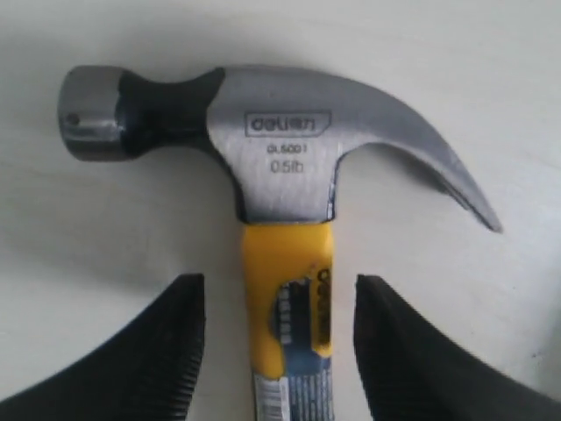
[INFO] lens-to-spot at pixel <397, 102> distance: 4 in
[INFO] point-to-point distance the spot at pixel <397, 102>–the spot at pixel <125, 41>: 3 in
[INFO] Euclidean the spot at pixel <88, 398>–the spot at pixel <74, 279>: 3 in
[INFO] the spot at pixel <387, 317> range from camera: 4 in
